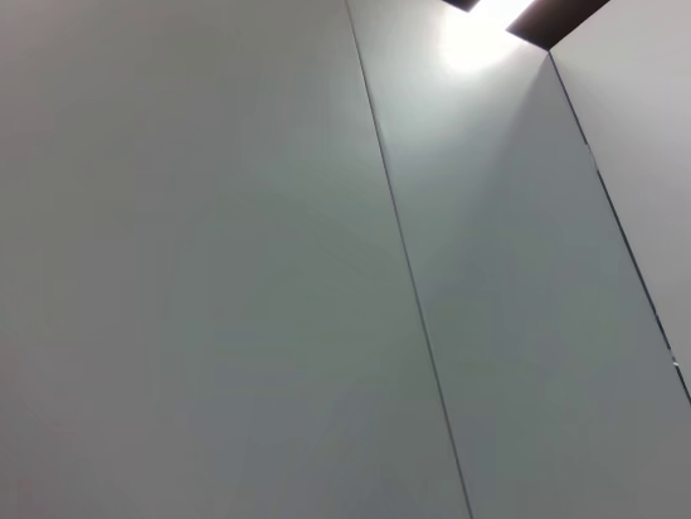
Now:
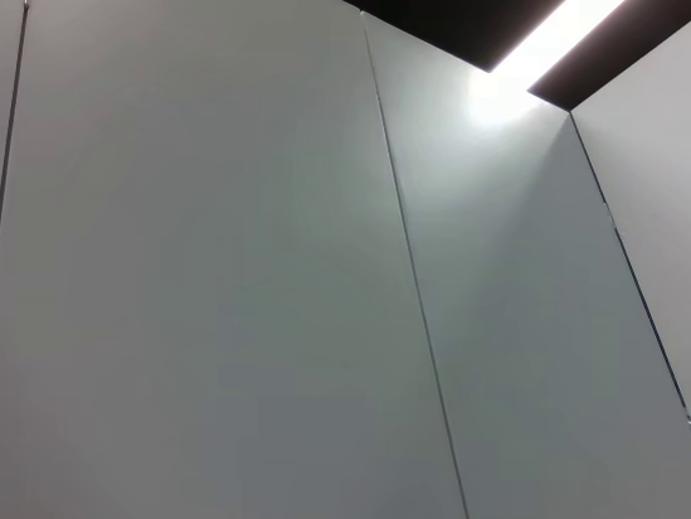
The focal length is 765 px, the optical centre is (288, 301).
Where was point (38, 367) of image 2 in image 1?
[14, 328]
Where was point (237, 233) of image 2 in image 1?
[214, 184]
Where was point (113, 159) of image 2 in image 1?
[82, 109]
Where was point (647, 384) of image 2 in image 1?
[629, 325]
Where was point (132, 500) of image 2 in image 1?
[118, 460]
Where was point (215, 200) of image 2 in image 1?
[191, 151]
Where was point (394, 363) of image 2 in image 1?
[378, 313]
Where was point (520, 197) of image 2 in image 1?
[501, 140]
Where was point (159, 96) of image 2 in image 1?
[127, 41]
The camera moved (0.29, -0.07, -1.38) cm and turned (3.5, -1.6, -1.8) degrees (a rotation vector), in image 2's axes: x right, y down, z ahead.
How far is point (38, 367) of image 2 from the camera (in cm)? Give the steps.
Same point in image 1: (14, 328)
Lens distortion: small
Corrected for the turn = (14, 328) rotated by (-3.5, 1.6, 1.8) degrees = (35, 366)
Disparity in x = 35 - 38 = -3 px, too small to triangulate
Estimated depth ≈ 52.0 cm
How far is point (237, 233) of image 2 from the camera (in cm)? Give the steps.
Same point in image 1: (214, 184)
Lens distortion: small
Corrected for the turn = (214, 184) rotated by (-3.5, 1.6, 1.8) degrees = (239, 230)
Disparity in y = 230 - 233 = -3 px, too small to triangulate
Estimated depth ≈ 66.5 cm
